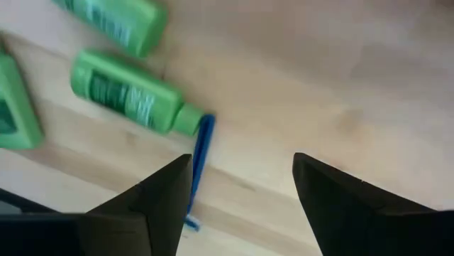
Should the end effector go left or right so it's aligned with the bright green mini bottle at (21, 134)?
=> left
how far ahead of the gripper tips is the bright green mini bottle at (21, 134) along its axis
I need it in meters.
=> 0.087
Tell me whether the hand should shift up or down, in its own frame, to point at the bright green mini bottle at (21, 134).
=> down
